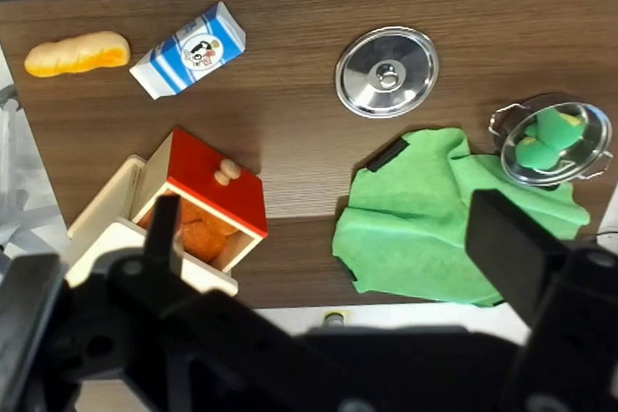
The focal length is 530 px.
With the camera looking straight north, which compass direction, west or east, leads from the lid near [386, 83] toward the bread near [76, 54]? west
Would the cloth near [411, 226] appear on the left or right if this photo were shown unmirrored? right
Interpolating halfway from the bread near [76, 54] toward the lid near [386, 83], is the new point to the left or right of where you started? right
